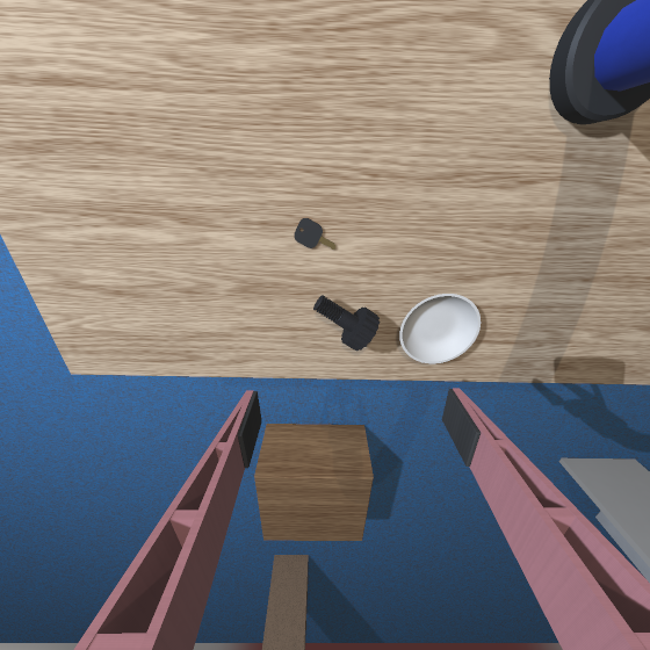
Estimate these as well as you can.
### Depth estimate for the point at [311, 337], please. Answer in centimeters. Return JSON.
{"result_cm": 34.0}

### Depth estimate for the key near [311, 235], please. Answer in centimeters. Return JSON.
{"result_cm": 28.0}

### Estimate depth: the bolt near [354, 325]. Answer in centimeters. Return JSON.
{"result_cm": 29.5}

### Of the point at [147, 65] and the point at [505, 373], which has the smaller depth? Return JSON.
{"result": "point at [147, 65]"}

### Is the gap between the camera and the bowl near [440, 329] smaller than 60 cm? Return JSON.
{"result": true}

